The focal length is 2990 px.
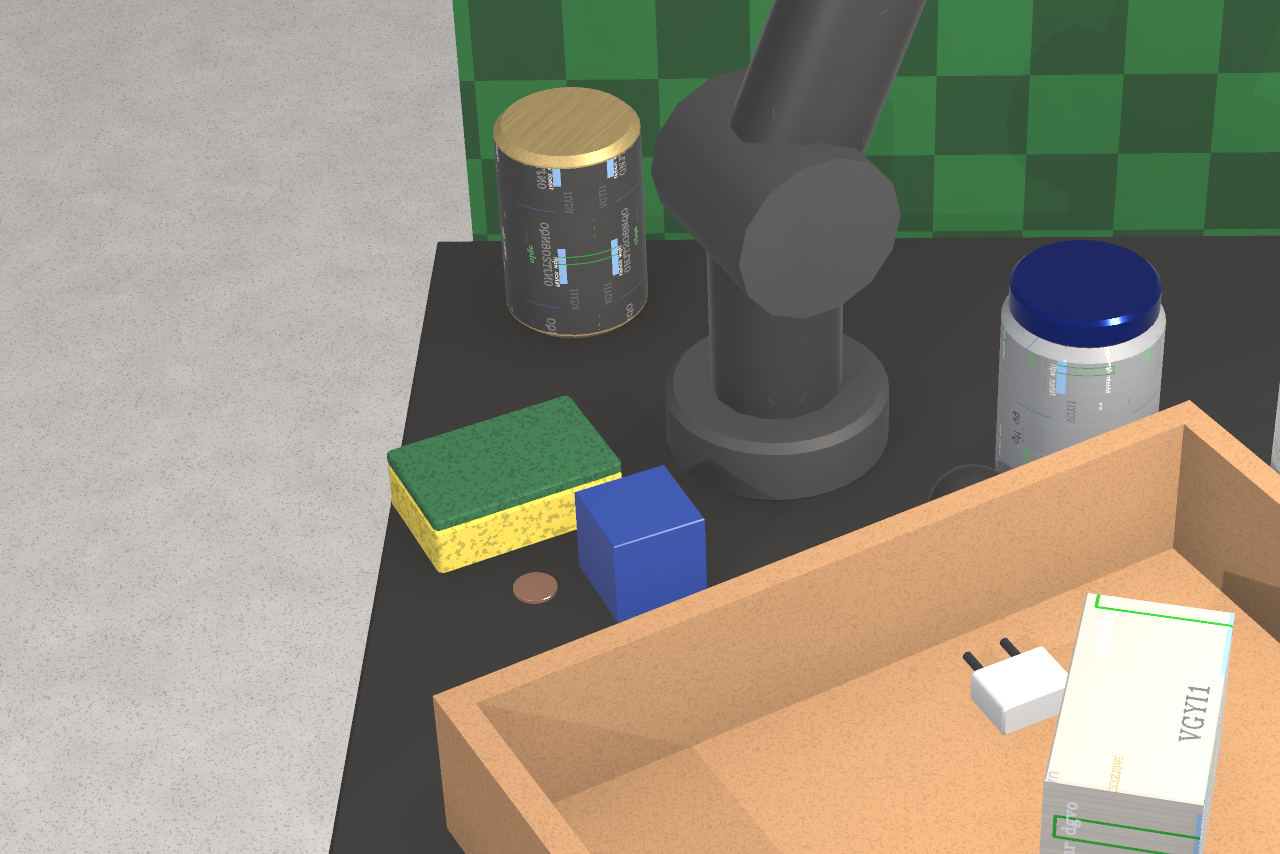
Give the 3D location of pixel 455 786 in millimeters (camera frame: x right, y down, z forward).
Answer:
(-76, 147, 1228)

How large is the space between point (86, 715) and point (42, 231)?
79.7 centimetres

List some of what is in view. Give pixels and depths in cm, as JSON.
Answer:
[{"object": "sponge", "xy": [498, 482], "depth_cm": 139.3}, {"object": "can", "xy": [571, 211], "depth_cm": 148.7}]

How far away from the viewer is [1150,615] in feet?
4.027

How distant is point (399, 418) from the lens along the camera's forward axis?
2965mm

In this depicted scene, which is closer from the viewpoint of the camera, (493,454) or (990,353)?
(493,454)

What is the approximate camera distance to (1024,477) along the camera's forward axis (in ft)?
4.306

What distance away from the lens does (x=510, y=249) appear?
4.992 feet

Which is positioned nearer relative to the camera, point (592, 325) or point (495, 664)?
point (495, 664)

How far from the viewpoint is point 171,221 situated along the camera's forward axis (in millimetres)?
3266

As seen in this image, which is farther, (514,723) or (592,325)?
(592,325)

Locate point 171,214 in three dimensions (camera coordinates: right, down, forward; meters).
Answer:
(-0.513, -0.233, 3.278)

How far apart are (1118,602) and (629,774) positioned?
0.721 ft

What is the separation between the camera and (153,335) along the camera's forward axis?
3095 mm

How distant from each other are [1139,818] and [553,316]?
489 millimetres

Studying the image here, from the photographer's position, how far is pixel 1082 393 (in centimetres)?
134.1

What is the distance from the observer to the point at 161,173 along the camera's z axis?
334.6 cm

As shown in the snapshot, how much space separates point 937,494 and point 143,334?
6.067 ft
